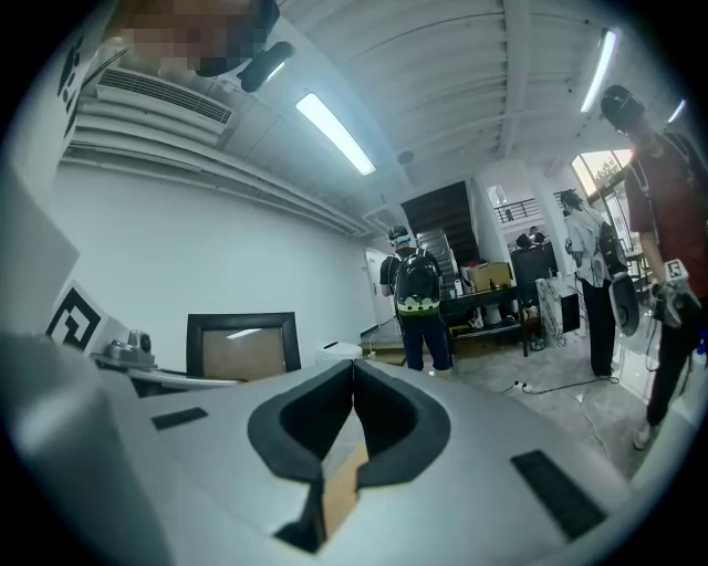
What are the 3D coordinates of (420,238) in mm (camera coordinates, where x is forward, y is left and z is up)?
(2660, -1151, 730)

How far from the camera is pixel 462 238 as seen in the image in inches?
128.25

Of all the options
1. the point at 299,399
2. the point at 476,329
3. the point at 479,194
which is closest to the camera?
the point at 299,399

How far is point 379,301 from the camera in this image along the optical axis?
429.8 centimetres

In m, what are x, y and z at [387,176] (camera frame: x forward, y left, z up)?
(2.309, -0.540, 1.629)

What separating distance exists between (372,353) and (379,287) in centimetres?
228.4

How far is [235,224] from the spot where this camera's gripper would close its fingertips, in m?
2.093

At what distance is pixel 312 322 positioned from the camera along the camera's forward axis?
2235 mm

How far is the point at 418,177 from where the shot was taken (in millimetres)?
2384

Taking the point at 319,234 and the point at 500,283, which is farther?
the point at 319,234

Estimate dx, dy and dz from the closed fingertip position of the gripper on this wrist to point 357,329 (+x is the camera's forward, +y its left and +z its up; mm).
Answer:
(3042, -104, -890)

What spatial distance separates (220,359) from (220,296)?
1.664 metres

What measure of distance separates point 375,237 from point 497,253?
9.451 ft

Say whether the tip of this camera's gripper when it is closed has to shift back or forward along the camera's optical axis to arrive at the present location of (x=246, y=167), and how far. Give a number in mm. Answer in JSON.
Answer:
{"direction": "forward", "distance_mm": 1192}

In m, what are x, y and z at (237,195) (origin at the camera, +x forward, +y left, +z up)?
(1.555, 1.317, 0.985)

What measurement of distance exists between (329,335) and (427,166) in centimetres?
300.7

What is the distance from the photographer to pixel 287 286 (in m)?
2.026

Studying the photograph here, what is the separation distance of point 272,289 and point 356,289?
75.44 inches

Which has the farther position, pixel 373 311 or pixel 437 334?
pixel 373 311

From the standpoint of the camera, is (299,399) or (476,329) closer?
(299,399)

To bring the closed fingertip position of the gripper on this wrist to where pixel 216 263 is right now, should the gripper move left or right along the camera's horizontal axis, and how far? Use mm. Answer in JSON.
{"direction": "left", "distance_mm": 1323}

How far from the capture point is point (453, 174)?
2.065 metres

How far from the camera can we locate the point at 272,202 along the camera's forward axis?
1.905m

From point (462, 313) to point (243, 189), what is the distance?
138.21 inches

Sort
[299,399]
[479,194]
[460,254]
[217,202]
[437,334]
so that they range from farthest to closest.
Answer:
[460,254] → [479,194] → [217,202] → [437,334] → [299,399]

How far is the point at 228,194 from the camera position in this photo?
1.549m

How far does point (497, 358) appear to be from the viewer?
59.68 inches
